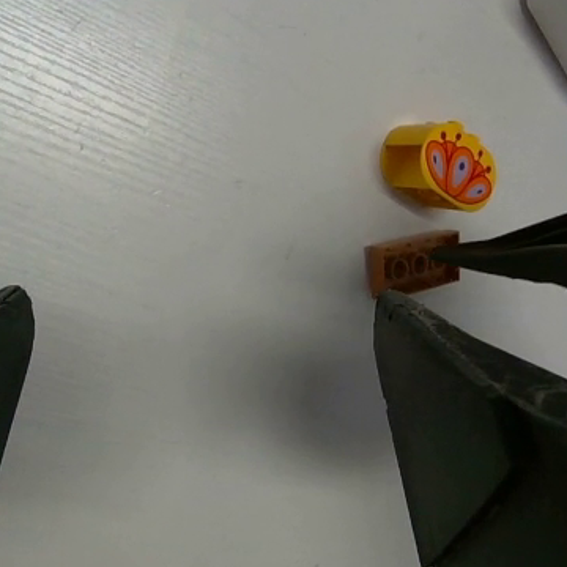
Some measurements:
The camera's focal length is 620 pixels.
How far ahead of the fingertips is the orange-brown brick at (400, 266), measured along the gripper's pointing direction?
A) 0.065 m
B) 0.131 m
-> B)
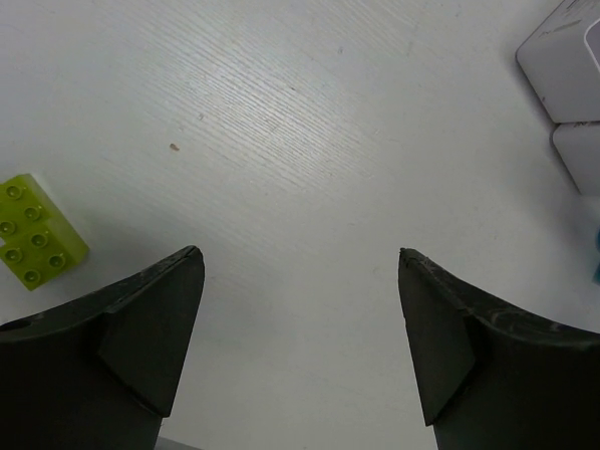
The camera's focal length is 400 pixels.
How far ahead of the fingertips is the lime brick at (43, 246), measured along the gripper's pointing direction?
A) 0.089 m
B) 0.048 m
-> B)
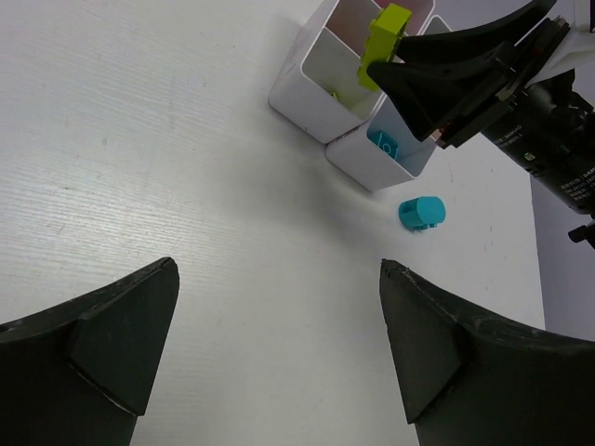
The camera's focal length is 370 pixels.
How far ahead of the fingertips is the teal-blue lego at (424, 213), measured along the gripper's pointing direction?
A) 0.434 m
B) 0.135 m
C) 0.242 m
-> C)
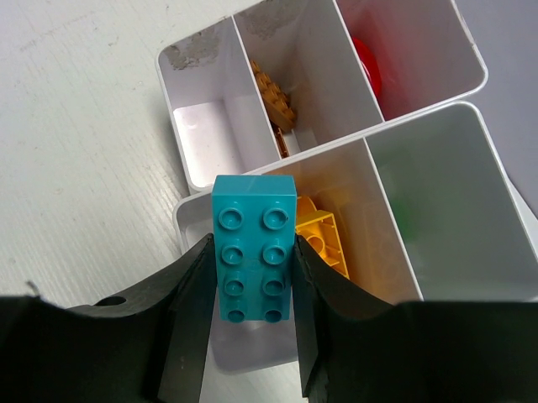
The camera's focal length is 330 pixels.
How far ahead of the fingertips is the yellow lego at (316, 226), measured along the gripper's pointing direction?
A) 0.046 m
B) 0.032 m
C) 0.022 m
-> B)
